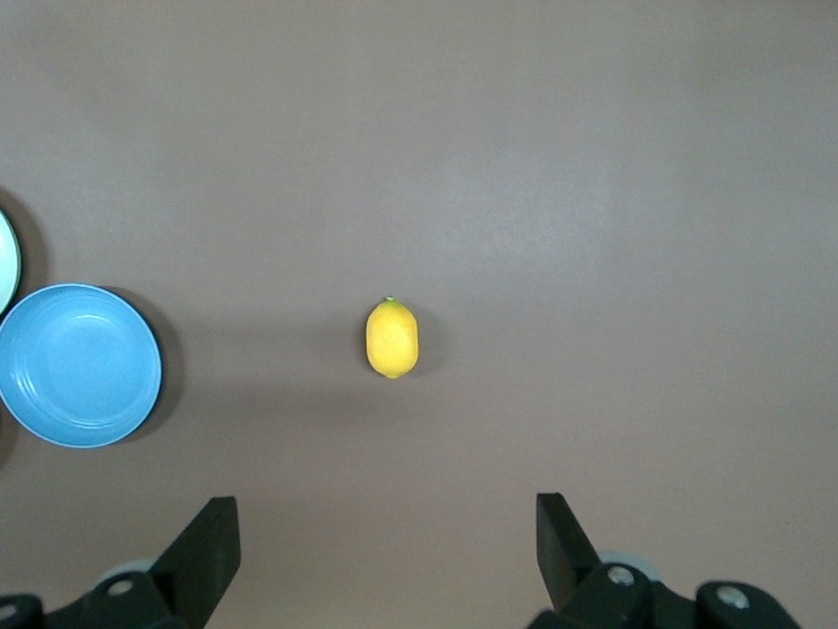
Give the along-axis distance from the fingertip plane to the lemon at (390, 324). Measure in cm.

38.6 cm.

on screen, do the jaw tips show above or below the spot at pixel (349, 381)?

Below.

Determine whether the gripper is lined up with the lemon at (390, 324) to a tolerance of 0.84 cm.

No.

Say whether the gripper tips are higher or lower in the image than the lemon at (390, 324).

Lower.

